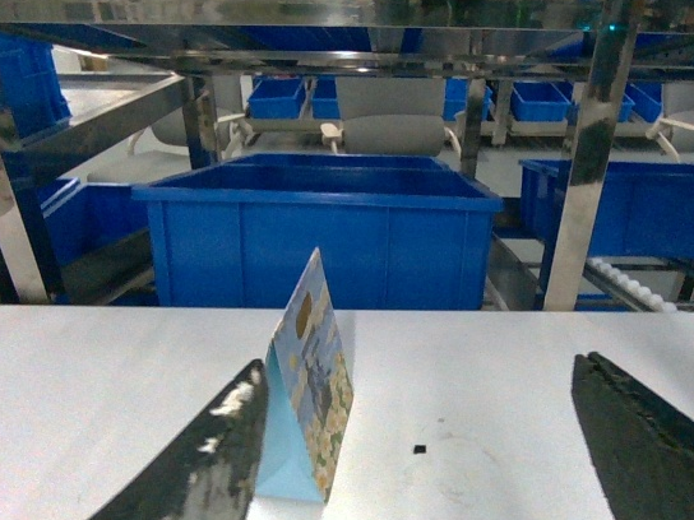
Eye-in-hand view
Compute the norm of the vector from the spot at (x=180, y=320) to the spot at (x=287, y=264).
(A) 10.6 in
(B) 6.0 in
Answer: B
So how far is the spot at (x=357, y=467) from the spot at (x=171, y=316)?
(A) 4.3 in
(B) 12.2 in
(C) 7.3 in
Answer: B
how far is the spot at (x=33, y=274) from the spot at (x=68, y=440) in real life
(A) 10.8 in
(B) 5.9 in
(C) 1.7 in
(D) 3.2 in
Answer: A
how far away is the spot at (x=68, y=440) from the camera in this shot
(A) 33.1 in
(B) 17.6 in
Answer: B
Which is the more faraway one, the spot at (x=357, y=467) or the spot at (x=180, y=320)?
(A) the spot at (x=180, y=320)
(B) the spot at (x=357, y=467)
Answer: A
How much distance separates the camera from the spot at (x=466, y=357)?
(A) 13.4 in
(B) 21.1 in
Answer: B
distance from camera to the spot at (x=287, y=264)?
(A) 12.8 in
(B) 26.8 in
(C) 6.1 in
Answer: B
distance camera the spot at (x=33, y=274)
(A) 25.2 in
(B) 17.6 in
Answer: A
